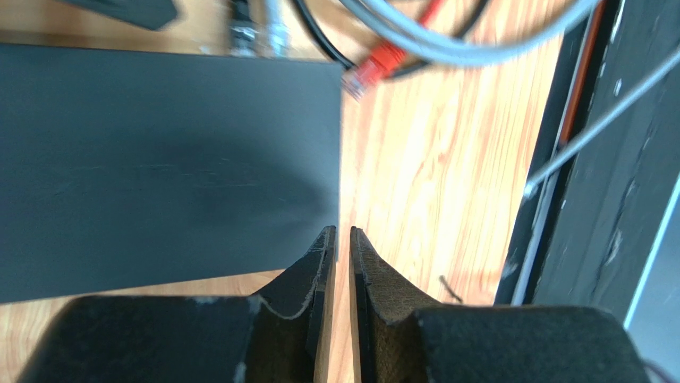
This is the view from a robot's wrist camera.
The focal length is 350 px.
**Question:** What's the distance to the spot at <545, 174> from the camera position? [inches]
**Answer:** 9.7in

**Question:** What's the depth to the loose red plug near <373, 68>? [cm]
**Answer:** 17.2cm

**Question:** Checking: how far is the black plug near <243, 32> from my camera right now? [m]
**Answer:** 0.157m

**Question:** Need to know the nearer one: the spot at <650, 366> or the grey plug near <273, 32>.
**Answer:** the grey plug near <273, 32>

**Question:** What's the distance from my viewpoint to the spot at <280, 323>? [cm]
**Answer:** 4.1cm

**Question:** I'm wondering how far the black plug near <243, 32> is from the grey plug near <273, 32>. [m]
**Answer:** 0.015m

